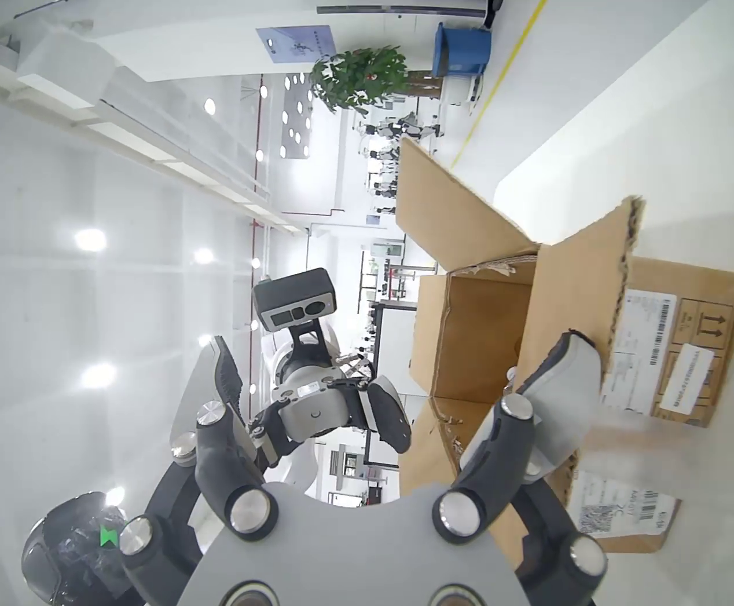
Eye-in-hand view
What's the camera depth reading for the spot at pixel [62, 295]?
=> Around 2.72 m
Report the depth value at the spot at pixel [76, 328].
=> Around 2.86 m
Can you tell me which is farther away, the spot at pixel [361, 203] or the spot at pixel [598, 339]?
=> The spot at pixel [361, 203]
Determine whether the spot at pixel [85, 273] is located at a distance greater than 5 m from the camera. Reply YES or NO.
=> NO
